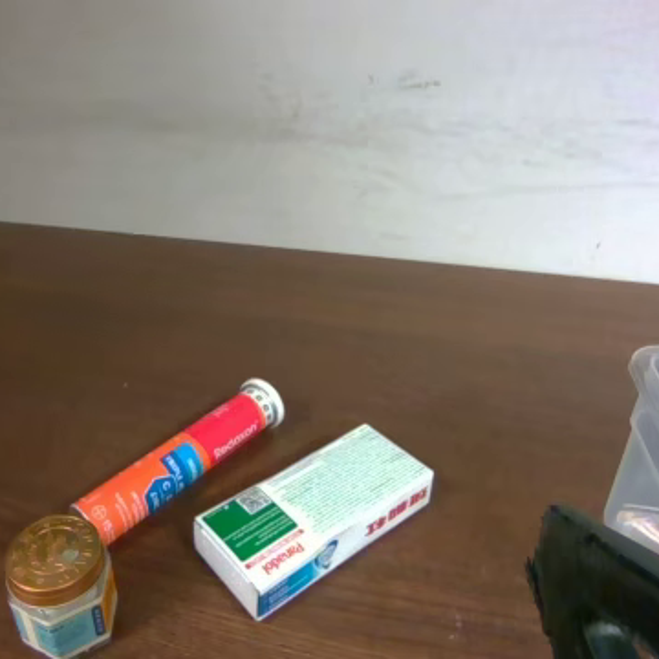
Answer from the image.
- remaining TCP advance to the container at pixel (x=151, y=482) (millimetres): 174
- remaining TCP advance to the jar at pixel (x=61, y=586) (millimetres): 91
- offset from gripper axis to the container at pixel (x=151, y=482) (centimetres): 5.3 to the left / 13.6 down
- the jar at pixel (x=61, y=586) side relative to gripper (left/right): left
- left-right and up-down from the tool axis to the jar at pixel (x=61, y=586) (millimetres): 73 to the left / 118 down
